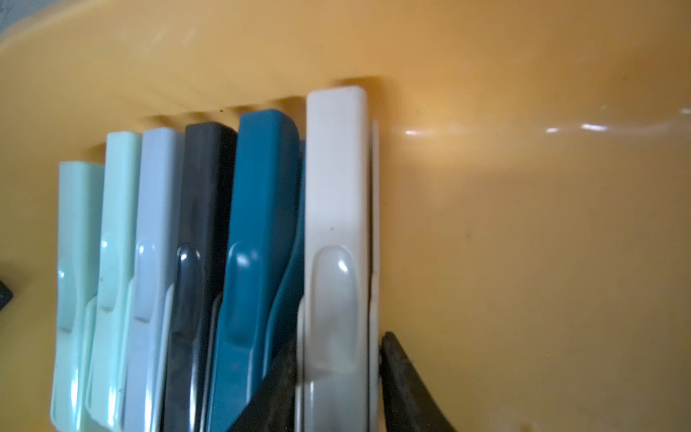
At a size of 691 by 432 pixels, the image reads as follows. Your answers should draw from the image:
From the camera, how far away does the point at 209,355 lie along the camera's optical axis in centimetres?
9.5

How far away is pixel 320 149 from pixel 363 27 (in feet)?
0.116

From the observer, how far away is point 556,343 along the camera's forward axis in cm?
9.1

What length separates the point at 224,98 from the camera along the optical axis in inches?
4.33

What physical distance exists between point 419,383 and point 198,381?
83 mm

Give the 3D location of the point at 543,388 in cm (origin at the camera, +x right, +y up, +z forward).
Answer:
(7.7, -6.2, 9.2)

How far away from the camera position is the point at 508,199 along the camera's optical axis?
0.094m

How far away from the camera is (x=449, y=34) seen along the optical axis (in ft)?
0.228

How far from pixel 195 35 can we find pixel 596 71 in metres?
0.126

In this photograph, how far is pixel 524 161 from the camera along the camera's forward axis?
0.091m

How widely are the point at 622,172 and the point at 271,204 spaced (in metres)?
0.122

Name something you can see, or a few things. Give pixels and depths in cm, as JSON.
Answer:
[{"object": "cream pliers", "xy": [334, 225], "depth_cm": 7.8}]

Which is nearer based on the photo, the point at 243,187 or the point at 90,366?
the point at 243,187

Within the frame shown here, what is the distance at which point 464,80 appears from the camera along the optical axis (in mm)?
82

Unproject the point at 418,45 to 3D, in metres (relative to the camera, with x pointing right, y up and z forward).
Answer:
(0.024, 0.048, 0.074)

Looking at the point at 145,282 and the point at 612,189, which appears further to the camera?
the point at 145,282

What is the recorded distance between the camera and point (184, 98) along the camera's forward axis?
0.369 feet

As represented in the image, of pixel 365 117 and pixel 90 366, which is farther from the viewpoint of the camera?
pixel 90 366
